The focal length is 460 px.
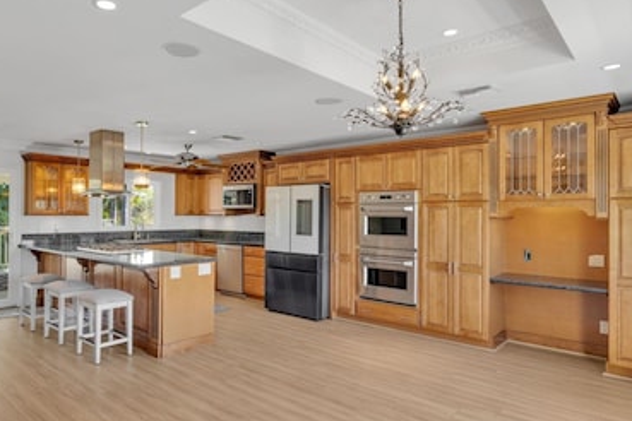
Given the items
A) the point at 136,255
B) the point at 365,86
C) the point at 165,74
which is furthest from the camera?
the point at 136,255

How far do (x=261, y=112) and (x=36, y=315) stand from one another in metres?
3.85

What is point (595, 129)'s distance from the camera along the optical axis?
4.49m

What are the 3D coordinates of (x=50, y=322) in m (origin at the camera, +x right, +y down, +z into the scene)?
(-3.03, 1.28, 4.79)

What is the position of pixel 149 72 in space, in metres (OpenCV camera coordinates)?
(-1.24, -1.02, 3.25)

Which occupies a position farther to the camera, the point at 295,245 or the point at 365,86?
the point at 295,245

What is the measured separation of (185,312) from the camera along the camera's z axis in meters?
4.57

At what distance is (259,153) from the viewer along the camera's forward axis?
25.0 ft

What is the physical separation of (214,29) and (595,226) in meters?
4.36

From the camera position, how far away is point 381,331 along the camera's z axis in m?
5.67

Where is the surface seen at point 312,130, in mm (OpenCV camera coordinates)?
(-86, -1007, 5849)

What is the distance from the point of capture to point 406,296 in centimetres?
561

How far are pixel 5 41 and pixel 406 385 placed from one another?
152 inches

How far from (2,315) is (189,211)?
3772mm

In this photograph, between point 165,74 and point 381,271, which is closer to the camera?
point 165,74

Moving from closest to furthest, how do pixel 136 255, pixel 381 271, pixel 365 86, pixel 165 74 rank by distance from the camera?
pixel 165 74, pixel 365 86, pixel 136 255, pixel 381 271

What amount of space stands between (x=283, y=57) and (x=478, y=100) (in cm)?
222

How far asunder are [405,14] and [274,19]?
0.85 meters

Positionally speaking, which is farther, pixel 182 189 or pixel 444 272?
pixel 182 189

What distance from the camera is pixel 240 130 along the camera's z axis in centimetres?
567

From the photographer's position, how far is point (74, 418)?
2898 mm

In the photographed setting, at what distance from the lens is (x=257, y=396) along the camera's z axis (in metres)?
3.49

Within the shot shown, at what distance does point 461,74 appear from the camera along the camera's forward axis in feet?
12.7
